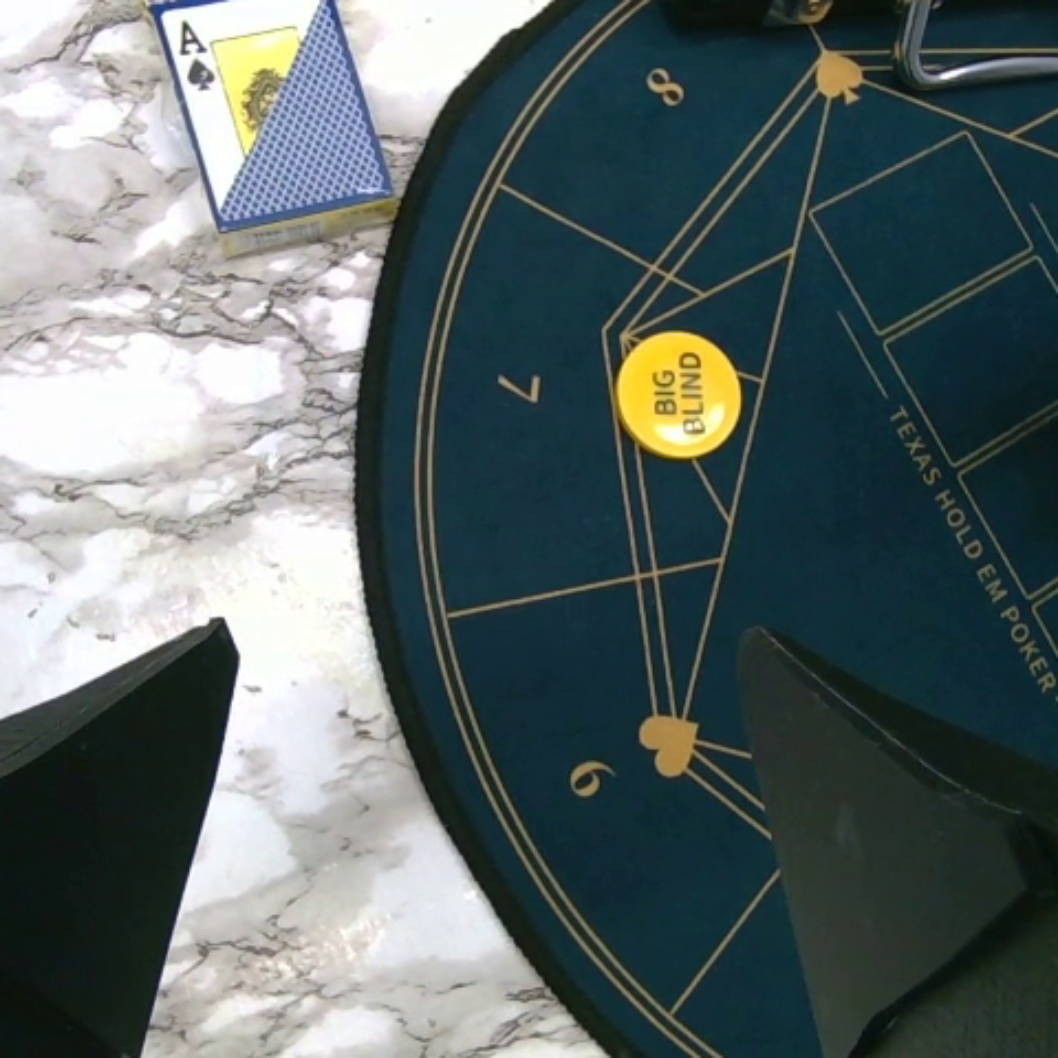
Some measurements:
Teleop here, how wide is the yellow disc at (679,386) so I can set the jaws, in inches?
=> 2.0
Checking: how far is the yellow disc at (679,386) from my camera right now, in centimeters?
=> 33.6
